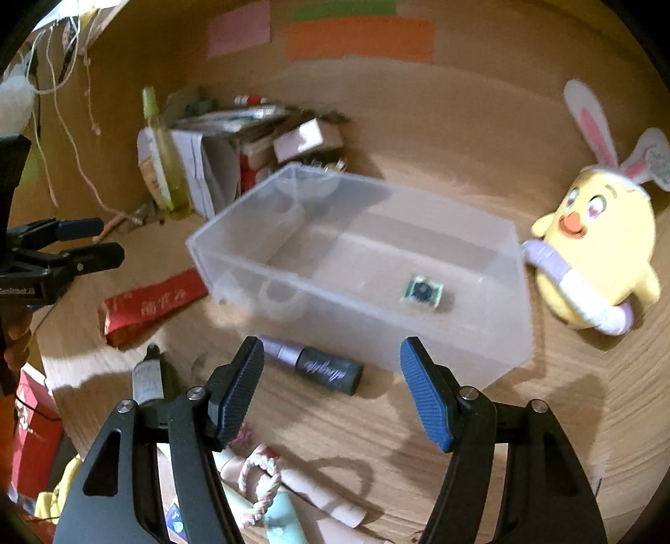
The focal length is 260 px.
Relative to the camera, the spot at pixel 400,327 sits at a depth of 0.141 meters.
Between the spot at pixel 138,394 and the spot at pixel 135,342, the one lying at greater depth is the spot at pixel 135,342.
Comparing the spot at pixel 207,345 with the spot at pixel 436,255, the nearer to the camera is the spot at pixel 207,345.
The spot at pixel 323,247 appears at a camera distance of 0.298 meters.
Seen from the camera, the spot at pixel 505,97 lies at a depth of 0.198 meters.
